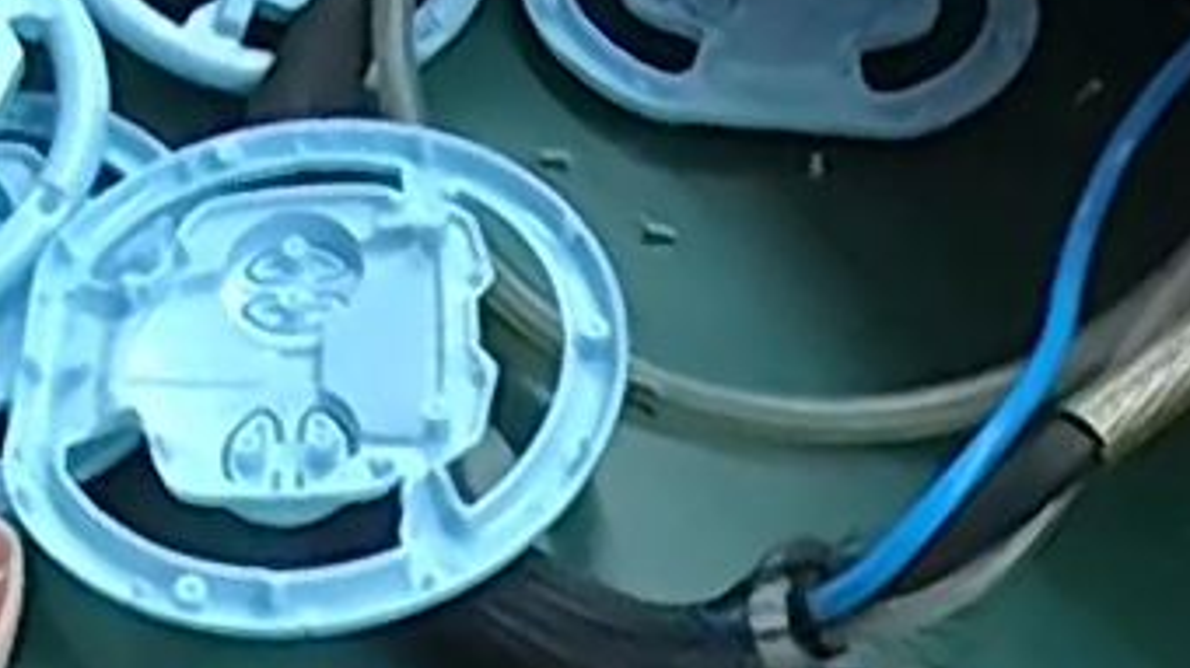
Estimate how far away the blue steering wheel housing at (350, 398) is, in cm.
35.3
